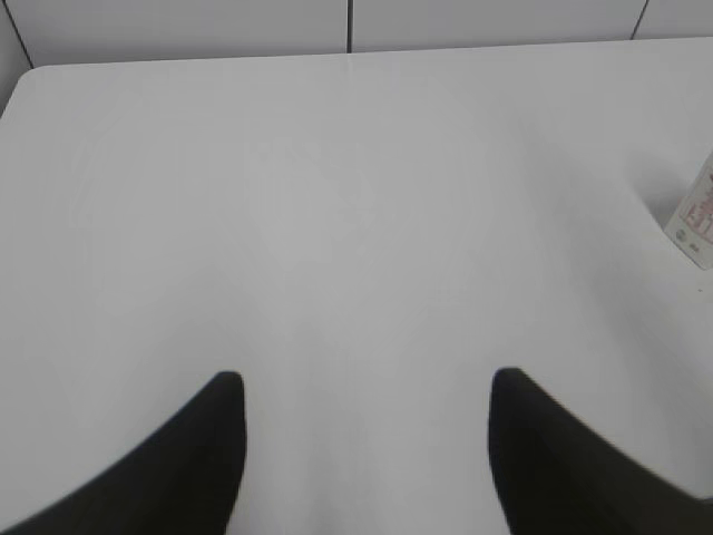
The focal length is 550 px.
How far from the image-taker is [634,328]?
0.42 meters

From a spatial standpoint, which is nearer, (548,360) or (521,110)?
(548,360)

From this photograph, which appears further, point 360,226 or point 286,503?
point 360,226

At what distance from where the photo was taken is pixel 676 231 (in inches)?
18.73

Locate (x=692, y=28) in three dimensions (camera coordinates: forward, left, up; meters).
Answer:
(0.719, -0.437, 0.288)

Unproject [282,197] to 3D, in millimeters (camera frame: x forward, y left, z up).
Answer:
(517, 70, 49)

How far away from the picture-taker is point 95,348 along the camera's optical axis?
1.328 feet

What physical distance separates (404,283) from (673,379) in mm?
203

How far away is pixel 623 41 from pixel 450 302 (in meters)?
0.50

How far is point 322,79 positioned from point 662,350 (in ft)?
1.50

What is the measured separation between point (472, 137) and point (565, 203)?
12.5 centimetres

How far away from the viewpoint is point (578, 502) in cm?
7.7

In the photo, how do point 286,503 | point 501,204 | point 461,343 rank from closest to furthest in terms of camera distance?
point 286,503
point 461,343
point 501,204

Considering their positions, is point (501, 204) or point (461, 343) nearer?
point (461, 343)

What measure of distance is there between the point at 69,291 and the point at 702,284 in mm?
510

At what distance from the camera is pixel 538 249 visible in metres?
0.47

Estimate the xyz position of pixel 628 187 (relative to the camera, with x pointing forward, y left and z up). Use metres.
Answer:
(0.529, -0.261, 0.059)

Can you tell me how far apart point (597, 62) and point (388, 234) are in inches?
15.64

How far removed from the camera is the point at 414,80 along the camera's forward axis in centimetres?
65.6

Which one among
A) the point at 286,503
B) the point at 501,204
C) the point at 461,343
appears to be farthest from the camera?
the point at 501,204

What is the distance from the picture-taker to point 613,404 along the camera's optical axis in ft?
1.24

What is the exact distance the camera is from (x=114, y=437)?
359 millimetres

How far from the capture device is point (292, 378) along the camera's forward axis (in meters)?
0.39
